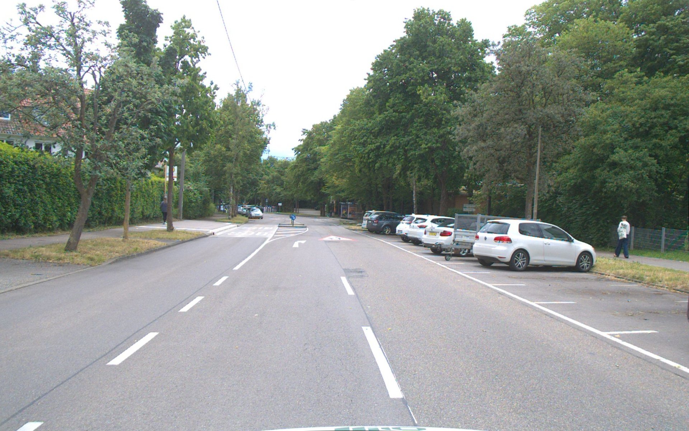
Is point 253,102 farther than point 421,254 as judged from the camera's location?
Yes

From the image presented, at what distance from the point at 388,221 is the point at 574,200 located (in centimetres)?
1303

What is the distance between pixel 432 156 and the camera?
44603 millimetres

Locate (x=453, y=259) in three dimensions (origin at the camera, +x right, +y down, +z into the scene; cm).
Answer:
(359, 157, 2024)

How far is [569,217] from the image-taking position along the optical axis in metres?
33.5

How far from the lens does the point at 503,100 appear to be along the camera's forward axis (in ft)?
86.1

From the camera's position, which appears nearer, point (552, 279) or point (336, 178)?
point (552, 279)

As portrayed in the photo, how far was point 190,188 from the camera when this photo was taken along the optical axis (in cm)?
5183

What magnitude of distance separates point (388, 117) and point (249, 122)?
27674 mm

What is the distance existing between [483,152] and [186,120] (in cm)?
1494

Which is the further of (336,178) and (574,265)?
(336,178)

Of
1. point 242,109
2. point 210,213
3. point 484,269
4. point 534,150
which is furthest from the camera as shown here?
point 210,213

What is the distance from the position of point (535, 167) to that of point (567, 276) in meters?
10.7

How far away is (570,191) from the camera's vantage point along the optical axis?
31370 mm

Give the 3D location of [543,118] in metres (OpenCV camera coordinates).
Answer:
(8.48, -3.90, 25.35)

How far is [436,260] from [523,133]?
7.96 meters

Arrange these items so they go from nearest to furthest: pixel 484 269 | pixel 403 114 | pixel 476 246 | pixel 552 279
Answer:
1. pixel 552 279
2. pixel 484 269
3. pixel 476 246
4. pixel 403 114

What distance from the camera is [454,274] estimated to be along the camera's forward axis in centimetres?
1496

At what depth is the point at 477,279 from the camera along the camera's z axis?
554 inches

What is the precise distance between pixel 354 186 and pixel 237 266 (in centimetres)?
5368

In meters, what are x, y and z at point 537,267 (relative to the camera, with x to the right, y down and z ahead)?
(6.03, 1.70, 18.62)

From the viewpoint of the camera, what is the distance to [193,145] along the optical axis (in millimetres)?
29292

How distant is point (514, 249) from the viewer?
56.0 ft
